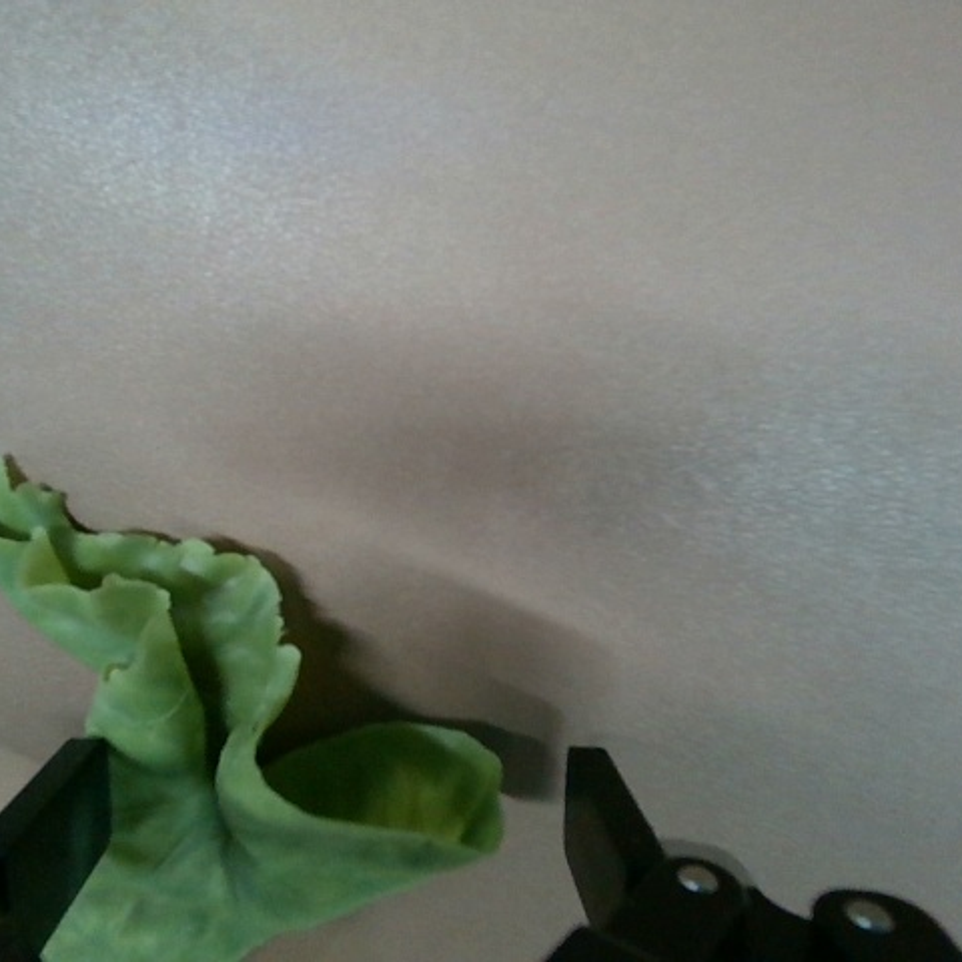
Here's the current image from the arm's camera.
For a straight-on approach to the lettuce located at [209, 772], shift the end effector 23 mm left and 11 mm up.
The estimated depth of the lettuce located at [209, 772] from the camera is 146 mm.
